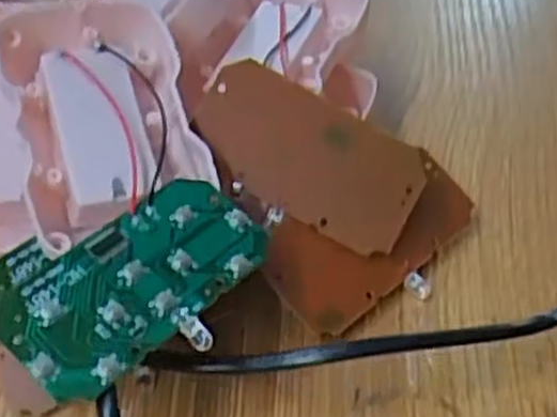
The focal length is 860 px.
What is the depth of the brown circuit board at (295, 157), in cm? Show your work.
Endpoints: (200, 100), (410, 213)
Real size ≈ 7.6 cm
Size in the image = √((410 − 200)² + (213 − 100)²) = 238 px
Distance = focal length × real size ÷ size in the image = 860 × 7.6 ÷ 238 = 27.5 cm
